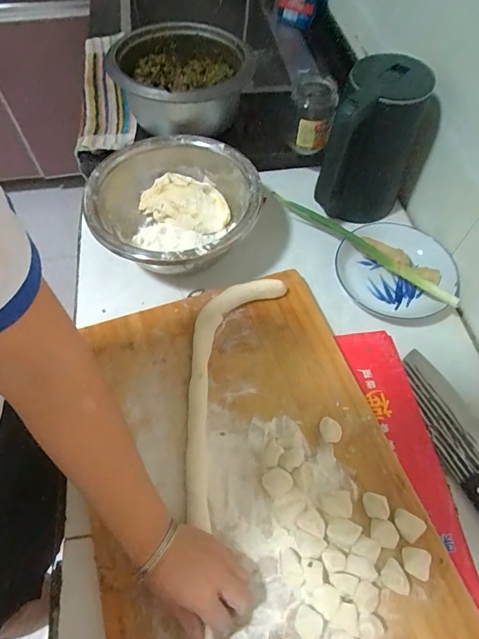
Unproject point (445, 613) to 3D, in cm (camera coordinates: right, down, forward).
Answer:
(21.5, 30.6, 40.6)

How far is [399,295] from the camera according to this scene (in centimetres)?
63.1

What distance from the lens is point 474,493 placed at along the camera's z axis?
47.8cm

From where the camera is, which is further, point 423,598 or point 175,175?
point 175,175

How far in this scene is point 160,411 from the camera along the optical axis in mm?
520

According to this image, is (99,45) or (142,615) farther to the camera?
(99,45)

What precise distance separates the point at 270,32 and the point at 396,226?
2.706ft

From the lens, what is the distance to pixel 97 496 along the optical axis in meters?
0.354

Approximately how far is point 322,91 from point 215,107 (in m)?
0.195

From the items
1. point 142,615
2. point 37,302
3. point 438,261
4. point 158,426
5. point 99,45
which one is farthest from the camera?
point 99,45

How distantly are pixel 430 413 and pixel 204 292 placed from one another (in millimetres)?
374

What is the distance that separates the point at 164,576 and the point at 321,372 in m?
0.304

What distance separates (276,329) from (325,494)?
23.2cm

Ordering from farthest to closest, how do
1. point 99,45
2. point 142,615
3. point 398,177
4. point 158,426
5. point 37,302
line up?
point 99,45 > point 398,177 > point 158,426 > point 142,615 > point 37,302

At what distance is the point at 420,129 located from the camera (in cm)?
61.4

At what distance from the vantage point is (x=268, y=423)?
1.665 feet

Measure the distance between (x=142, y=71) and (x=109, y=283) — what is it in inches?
17.07

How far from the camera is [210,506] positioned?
1.480ft

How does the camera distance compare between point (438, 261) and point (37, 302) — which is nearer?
point (37, 302)

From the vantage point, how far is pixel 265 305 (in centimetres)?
59.6

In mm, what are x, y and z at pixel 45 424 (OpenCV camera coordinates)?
(-163, 88, 327)

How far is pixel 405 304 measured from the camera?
2.038 ft

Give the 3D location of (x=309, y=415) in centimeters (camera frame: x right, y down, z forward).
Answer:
(9.3, 12.6, 51.4)
